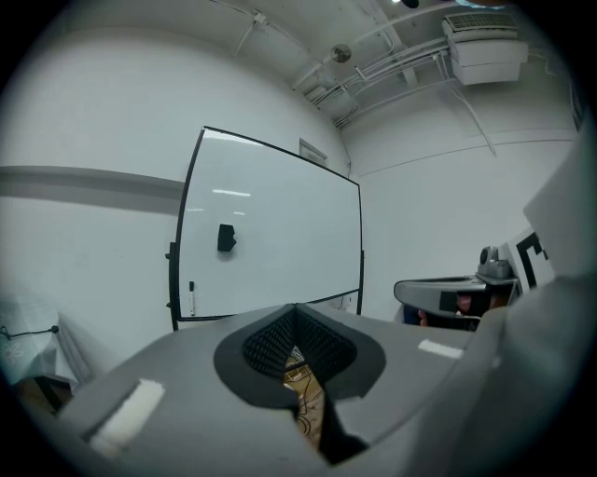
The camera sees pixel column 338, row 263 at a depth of 93.0 cm.
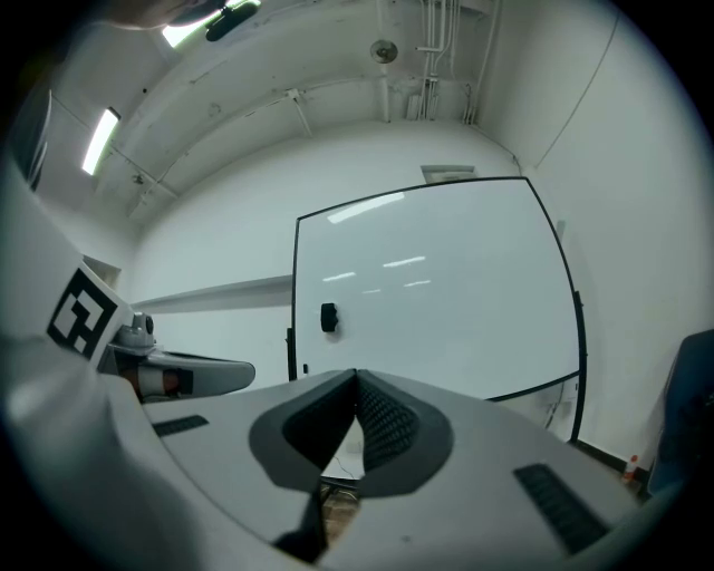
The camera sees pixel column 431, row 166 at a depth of 106.7 cm.
